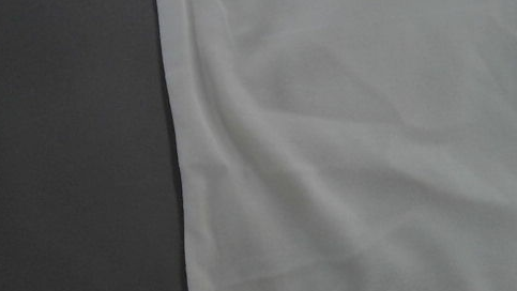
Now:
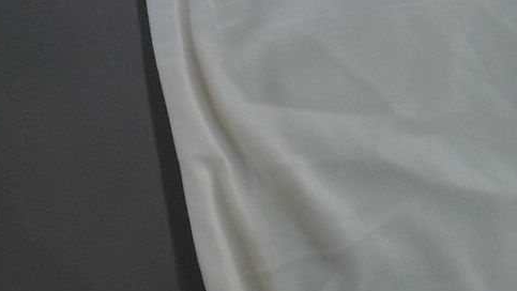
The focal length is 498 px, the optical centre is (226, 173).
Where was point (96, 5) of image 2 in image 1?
[110, 11]
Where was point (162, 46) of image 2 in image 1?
[174, 52]
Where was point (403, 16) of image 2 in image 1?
[412, 26]
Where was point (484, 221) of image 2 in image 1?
[492, 231]
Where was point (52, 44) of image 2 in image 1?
[66, 49]
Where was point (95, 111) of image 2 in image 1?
[107, 116]
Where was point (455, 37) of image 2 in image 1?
[464, 48]
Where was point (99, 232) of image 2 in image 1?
[108, 236]
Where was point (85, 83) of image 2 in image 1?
[97, 88]
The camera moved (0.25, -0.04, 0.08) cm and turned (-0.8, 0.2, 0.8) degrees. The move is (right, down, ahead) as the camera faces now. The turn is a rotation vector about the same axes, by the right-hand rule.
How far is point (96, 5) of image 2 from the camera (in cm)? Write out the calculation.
Match in image 1: (110, 11)
Lens distortion: small
With the camera's turn undone = (110, 11) rotated by (0.8, -0.2, -0.8) degrees = (105, 5)
Shift in x = 105 − 96 = 9 px, too small to triangulate
Depth by eye ≈ 16.3 cm
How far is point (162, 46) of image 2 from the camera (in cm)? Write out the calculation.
Match in image 1: (174, 52)
Lens distortion: small
With the camera's turn undone = (174, 52) rotated by (0.8, -0.2, -0.8) degrees = (170, 45)
Shift in x = 170 − 162 = 8 px, too small to triangulate
Depth by eye ≈ 16.3 cm
